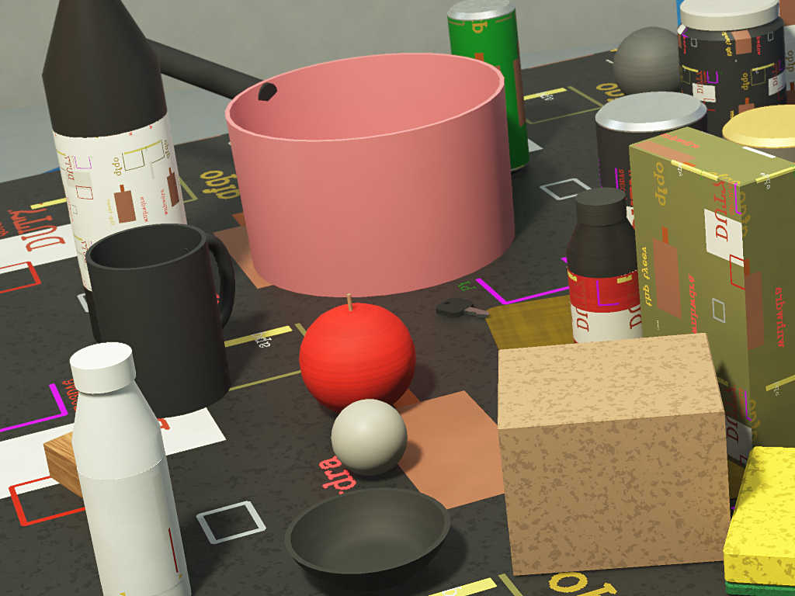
### Compute the norm of the vector from the ball at (x=369, y=437) to the box at (x=723, y=271).
21 centimeters

### Depth of the surface at (x=557, y=194) from the viewer?
144 centimeters

### Can you tell how far the jar at (x=732, y=57) is from the camera?
144 centimeters

### In this image, which is closer: the surface at (x=767, y=77) or the ball at (x=369, y=437)?
the ball at (x=369, y=437)

### Which one is more in the foreground, the surface at (x=445, y=43) or the surface at (x=718, y=283)?
the surface at (x=718, y=283)

### Report the depth value at the box at (x=723, y=271).
98 centimeters

### If I'm looking through this camera, how far away is the surface at (x=380, y=290)?
130 centimeters

### What's the distance to the surface at (x=98, y=317) from the camera position?
116 centimeters

